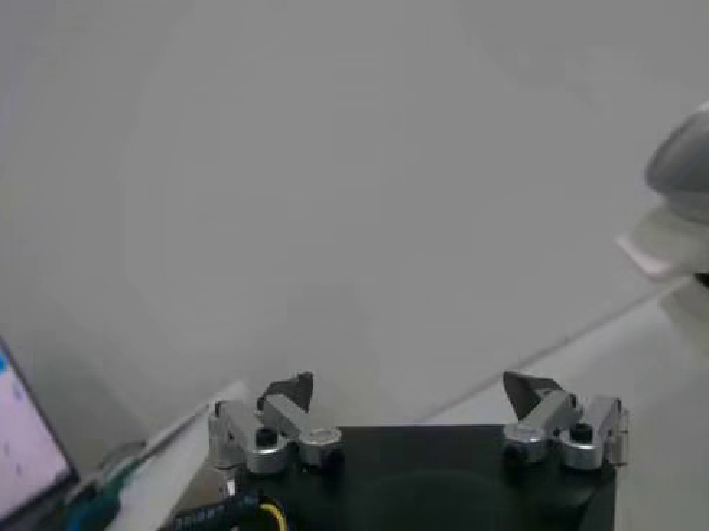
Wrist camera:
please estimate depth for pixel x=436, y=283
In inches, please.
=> 24.9 in.
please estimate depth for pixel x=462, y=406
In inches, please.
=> 25.4 in.
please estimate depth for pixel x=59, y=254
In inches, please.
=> 28.9 in.
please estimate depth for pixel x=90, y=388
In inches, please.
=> 30.9 in.
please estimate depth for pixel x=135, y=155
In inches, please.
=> 26.4 in.
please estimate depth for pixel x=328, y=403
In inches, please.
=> 27.8 in.
